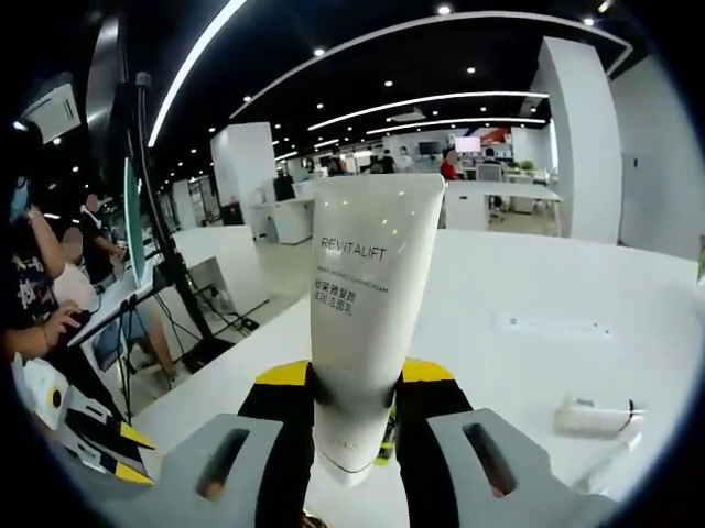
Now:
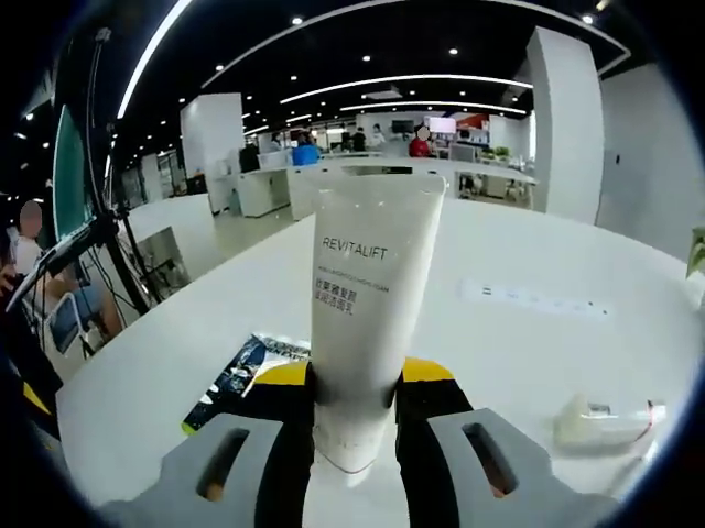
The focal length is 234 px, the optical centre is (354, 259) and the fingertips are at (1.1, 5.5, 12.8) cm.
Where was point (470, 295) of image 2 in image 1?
[500, 327]
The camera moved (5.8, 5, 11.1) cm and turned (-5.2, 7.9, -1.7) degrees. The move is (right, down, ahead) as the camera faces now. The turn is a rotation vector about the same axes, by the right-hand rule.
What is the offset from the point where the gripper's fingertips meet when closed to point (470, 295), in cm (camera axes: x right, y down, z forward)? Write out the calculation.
Same point in image 1: (500, 327)
Lens distortion: too large to triangulate
Depth ≈ 29.1 cm
Right of the camera ≈ 16.1 cm
Down from the camera ≈ 5.0 cm
Offset = (right, down, depth) - fingertips = (16.1, 5.0, 29.1) - (1.1, 5.5, 12.8) = (15.0, -0.5, 16.3) cm
Would closing now pinch that exact spot? no
